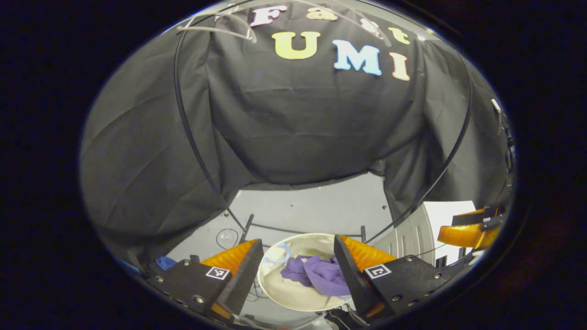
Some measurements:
Which lies at the greater depth: point (255,71) or point (197,234)?
a. point (255,71)
b. point (197,234)
Answer: b.
What's the camera's distance to point (202,255)?
a. 0.347 m
b. 0.739 m
Answer: b.
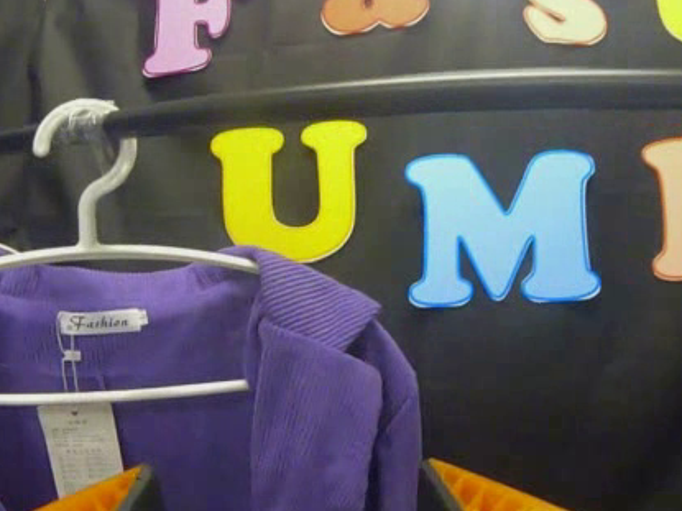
Which lies at the greater depth: point (549,191) or point (327,311)?
a. point (549,191)
b. point (327,311)
Answer: a.
What's the camera's distance to point (608,459)?
a. 0.459 m
b. 0.127 m
c. 0.241 m
d. 0.873 m
Answer: d.
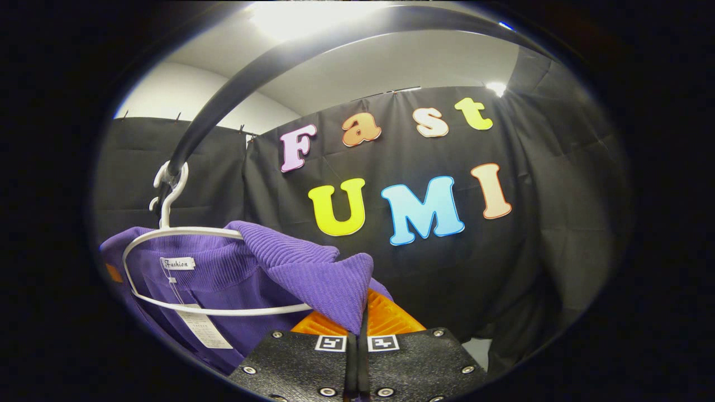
Which lies at the greater depth: point (499,145) or point (324,84)?
a. point (499,145)
b. point (324,84)
Answer: b.
What's the camera's distance to point (464,176)?
a. 0.480 m
b. 0.718 m
c. 0.320 m
Answer: b.
